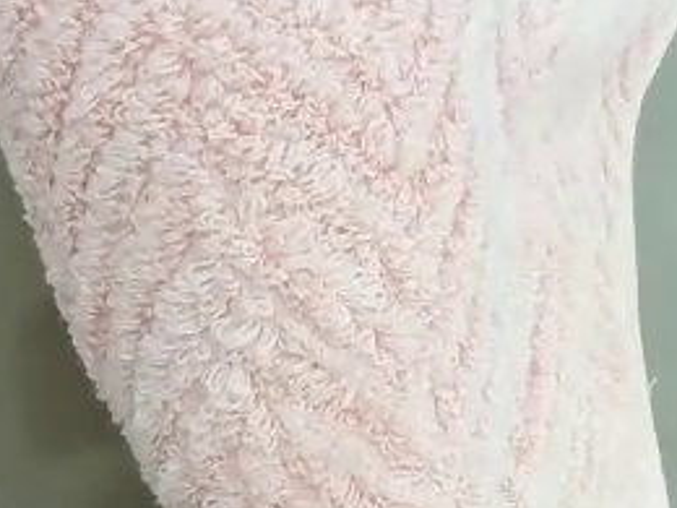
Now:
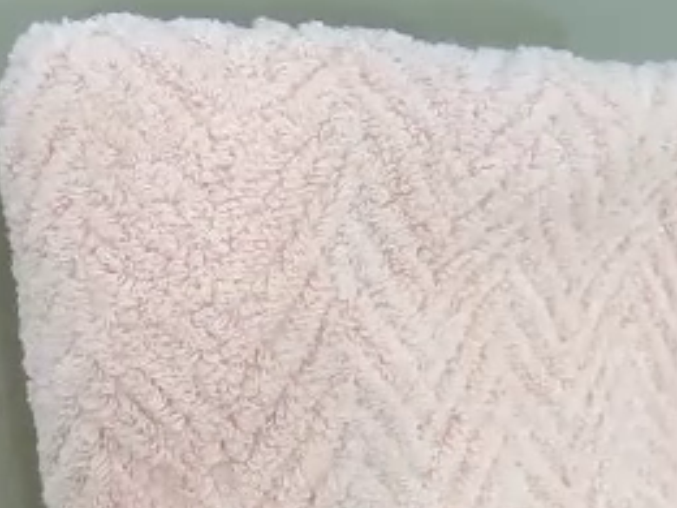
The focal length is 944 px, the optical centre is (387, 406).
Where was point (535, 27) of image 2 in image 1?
out of view
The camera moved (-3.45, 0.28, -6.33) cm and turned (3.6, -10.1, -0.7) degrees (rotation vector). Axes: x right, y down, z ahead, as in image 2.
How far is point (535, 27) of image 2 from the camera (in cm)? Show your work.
Same point in image 1: out of view, so can't triangulate
Depth by eye ≈ 28.2 cm
